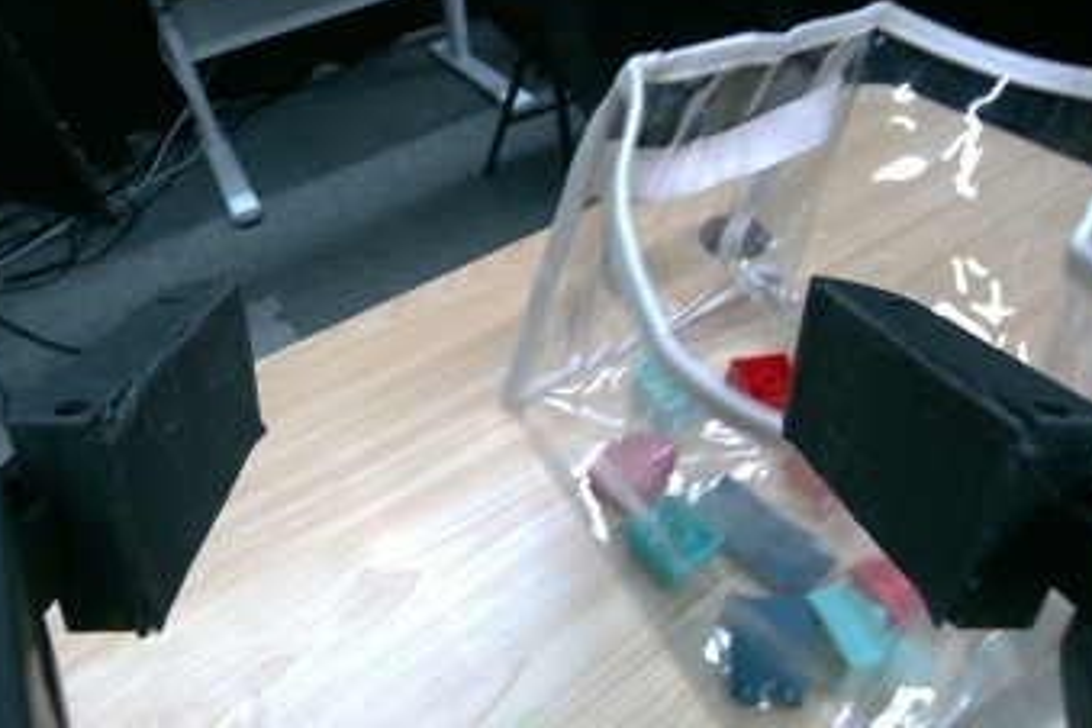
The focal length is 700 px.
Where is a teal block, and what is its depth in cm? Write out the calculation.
Pixel: (671, 539)
Endpoints: (642, 512), (697, 566)
Size in pixels = √((697 - 642)² + (566 - 512)²) = 77 px
True size ≈ 3.3 cm
Depth = focal length · true size / size in pixels = 700 · 3.3 / 77 = 30.0 cm
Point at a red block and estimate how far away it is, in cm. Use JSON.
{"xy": [758, 375], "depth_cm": 36.9}
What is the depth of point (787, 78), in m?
0.311
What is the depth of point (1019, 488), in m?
0.065
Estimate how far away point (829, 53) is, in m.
0.321
